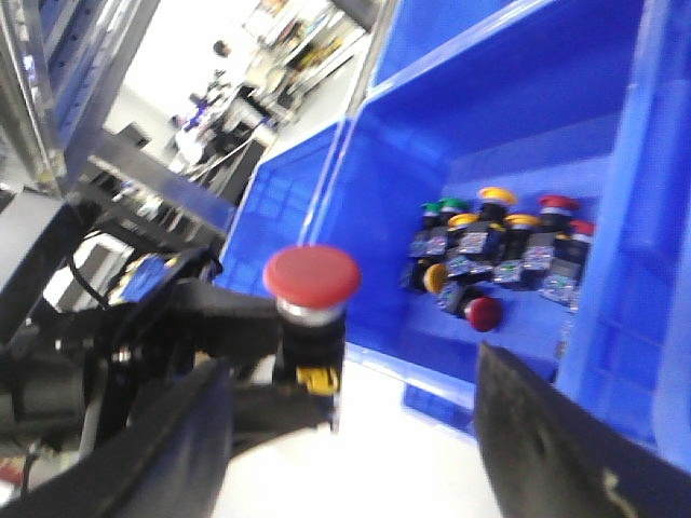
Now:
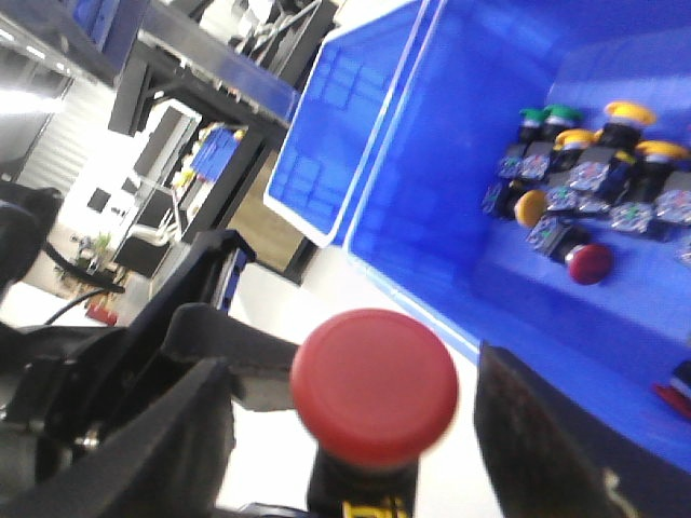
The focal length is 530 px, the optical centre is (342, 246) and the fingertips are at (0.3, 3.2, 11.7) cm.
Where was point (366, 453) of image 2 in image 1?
[308, 299]
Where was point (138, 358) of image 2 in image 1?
[146, 317]
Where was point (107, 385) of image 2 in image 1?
[128, 328]
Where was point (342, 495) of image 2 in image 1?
[295, 361]
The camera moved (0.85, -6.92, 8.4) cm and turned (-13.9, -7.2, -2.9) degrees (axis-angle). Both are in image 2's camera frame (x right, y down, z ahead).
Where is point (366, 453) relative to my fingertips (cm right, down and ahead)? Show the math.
Match in image 1: (308, 299)
Lens distortion: small
With the camera's turn undone = (308, 299) rotated by (13.9, 7.2, 2.9) degrees = (376, 170)
Disparity in y = 170 − 453 = -283 px
Pixels from centre = 170 − 246 = -76 px
Depth = (focal length × move down − pixels from centre × move ahead) ÷ disparity = (530 × (-6.92) − (-76) × 8.4) ÷ (-283) = (-3667.6 − (-638.4)) ÷ (-283) = -3029.2 ÷ (-283) = 10.7 cm
Right of the camera = (x − centre x) × depth ÷ focal length = (366 − 342) × 10.7 ÷ 530 = 0.5 cm
Down from the camera = (y − centre y) × depth ÷ focal length = (453 − 246) × 10.7 ÷ 530 = 4.2 cm
Offset = (right, down, depth) − fingertips = (0.5, 4.2, 10.7) − (0.3, 3.2, 11.7) = (0.2, 1.0, -1.0) cm
Would closing now pinch that exact spot? yes
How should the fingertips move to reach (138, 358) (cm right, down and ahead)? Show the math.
Match in image 1: (146, 317)
Lens distortion: small
With the camera's turn undone = (146, 317) rotated by (13.9, 7.2, 2.9) degrees = (219, 179)
Disparity in y = 179 − 358 = -179 px
Pixels from centre = 179 − 246 = -67 px
Depth = (focal length × move down − pixels from centre × move ahead) ÷ disparity = (530 × (-6.92) − (-67) × 8.4) ÷ (-179) = (-3667.6 − (-562.8)) ÷ (-179) = -3104.8 ÷ (-179) = 17.3 cm
Right of the camera = (x − centre x) × depth ÷ focal length = (138 − 342) × 17.3 ÷ 530 = -6.7 cm
Down from the camera = (y − centre y) × depth ÷ focal length = (358 − 246) × 17.3 ÷ 530 = 3.7 cm
Offset = (right, down, depth) − fingertips = (-6.7, 3.7, 17.3) − (0.3, 3.2, 11.7) = (-7.0, 0.5, 5.6) cm
Would closing now pinch that exact spot? no
